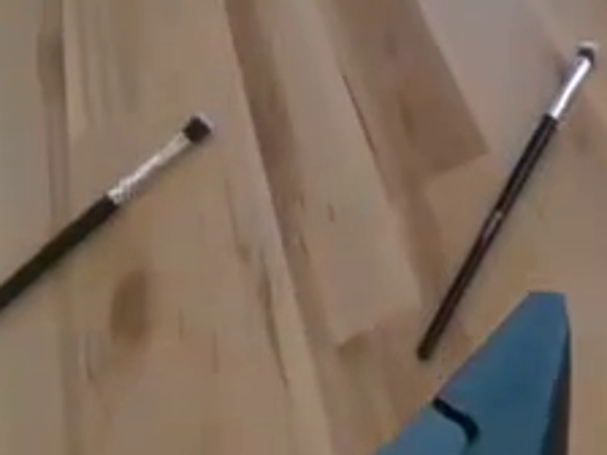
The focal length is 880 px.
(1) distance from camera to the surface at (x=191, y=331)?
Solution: 34.7 cm, roughly.
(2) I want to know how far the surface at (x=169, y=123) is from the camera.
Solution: Roughly 41.9 cm.
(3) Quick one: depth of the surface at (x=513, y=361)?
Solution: 8.2 cm, roughly.
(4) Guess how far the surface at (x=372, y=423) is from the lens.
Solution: Around 29.2 cm.
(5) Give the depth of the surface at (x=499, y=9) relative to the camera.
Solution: Its depth is about 36.8 cm.
